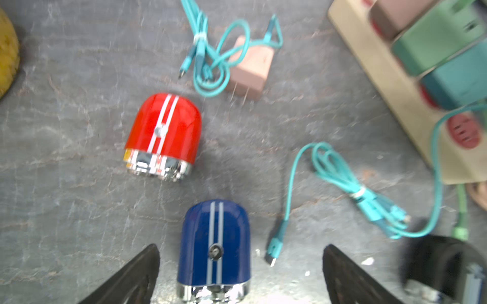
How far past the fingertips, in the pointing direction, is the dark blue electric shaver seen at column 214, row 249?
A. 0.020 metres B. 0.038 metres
A. 0.020 metres
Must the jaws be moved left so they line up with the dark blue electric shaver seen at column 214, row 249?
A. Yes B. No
A. Yes
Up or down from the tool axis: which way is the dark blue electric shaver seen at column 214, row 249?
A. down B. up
A. down
